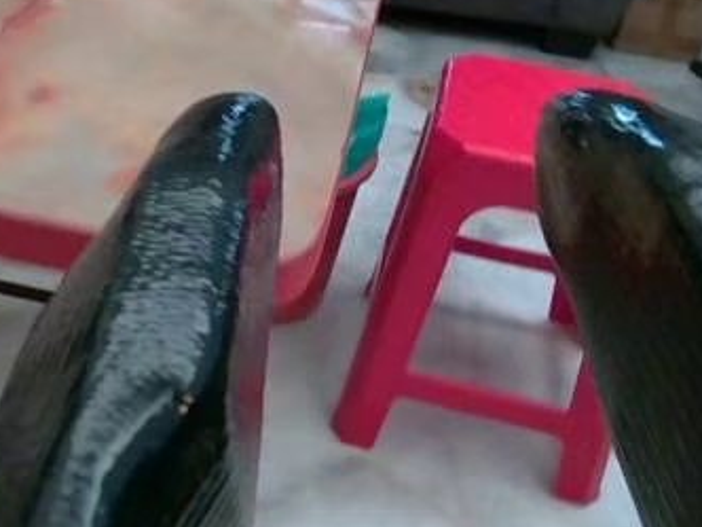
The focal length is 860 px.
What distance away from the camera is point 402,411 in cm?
115.0

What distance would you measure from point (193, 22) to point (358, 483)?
30.92 inches

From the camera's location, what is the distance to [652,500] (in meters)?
0.08

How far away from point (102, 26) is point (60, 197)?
0.394 feet

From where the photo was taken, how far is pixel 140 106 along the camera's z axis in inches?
11.50

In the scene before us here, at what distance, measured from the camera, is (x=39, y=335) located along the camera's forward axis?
6.2 centimetres

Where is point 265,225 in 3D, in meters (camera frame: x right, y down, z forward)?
(-0.008, -0.004, 0.077)

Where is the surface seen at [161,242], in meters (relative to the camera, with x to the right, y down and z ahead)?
(-0.014, -0.002, 0.063)

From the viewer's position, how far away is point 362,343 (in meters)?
1.04

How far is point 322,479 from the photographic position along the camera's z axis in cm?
104.3

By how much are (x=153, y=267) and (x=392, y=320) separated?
93.0 centimetres

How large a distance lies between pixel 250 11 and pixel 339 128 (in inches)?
4.01

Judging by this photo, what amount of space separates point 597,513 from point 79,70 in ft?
3.04

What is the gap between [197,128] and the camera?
83mm

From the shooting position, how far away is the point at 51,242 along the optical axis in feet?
0.79

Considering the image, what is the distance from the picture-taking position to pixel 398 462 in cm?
108.0

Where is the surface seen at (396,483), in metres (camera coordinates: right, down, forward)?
(0.052, 0.256, 1.058)
